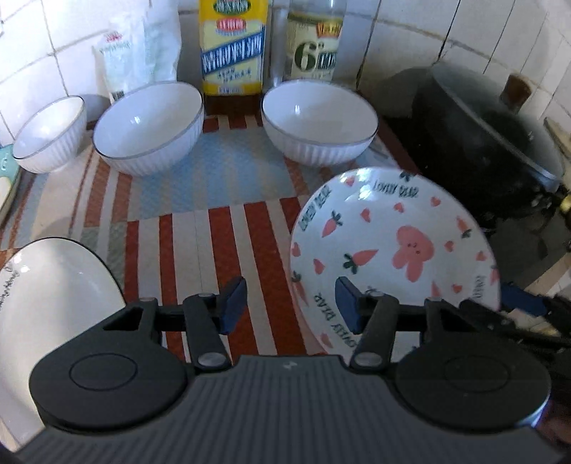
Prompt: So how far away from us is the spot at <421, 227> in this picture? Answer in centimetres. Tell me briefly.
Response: The depth of the spot at <421, 227> is 24 centimetres.

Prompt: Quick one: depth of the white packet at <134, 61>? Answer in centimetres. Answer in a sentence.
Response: The z-distance from the camera to the white packet at <134, 61> is 24 centimetres.

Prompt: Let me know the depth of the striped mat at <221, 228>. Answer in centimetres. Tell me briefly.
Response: The depth of the striped mat at <221, 228> is 23 centimetres.

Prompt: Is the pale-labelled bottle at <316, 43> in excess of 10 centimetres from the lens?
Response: Yes.

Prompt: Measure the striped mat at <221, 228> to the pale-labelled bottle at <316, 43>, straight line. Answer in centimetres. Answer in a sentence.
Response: Measured point to point, the striped mat at <221, 228> and the pale-labelled bottle at <316, 43> are 23 centimetres apart.

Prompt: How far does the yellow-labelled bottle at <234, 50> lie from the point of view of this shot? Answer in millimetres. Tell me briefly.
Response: The depth of the yellow-labelled bottle at <234, 50> is 246 millimetres.

